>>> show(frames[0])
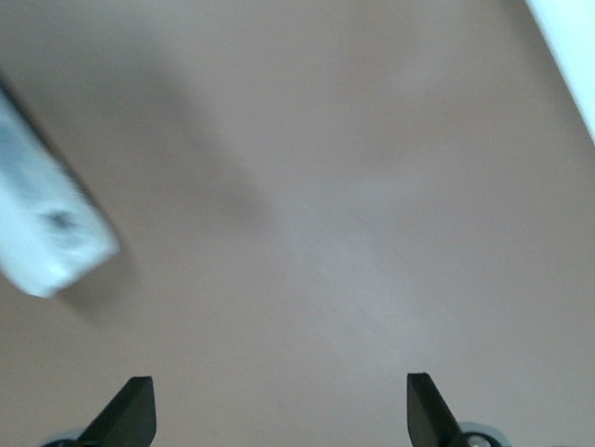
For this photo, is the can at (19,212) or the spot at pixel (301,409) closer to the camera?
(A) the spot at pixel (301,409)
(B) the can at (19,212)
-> B
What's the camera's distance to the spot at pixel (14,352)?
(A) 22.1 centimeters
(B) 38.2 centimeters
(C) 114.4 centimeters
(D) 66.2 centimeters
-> B
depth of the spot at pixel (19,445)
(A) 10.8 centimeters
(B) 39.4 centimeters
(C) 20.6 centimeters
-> B
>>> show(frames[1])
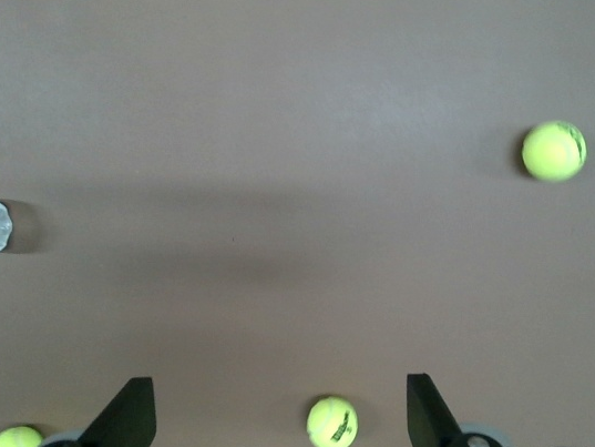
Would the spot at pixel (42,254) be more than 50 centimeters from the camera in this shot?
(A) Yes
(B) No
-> A
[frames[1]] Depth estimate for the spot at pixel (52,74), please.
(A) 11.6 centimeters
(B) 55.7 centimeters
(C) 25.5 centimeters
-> B
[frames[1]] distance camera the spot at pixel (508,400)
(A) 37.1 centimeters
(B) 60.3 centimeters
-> B
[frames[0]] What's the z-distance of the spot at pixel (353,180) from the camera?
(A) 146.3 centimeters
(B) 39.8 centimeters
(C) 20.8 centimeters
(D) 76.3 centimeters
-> B
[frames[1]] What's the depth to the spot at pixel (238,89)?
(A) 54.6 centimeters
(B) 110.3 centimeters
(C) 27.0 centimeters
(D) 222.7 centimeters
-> A
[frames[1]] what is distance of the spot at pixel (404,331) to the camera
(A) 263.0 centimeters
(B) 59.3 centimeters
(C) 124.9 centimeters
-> B
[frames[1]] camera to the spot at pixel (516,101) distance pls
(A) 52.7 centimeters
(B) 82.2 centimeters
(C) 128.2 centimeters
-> A
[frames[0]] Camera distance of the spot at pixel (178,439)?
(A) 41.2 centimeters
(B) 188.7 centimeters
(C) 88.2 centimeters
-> A
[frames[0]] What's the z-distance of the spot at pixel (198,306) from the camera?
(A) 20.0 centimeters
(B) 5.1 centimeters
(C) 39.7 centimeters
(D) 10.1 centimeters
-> C
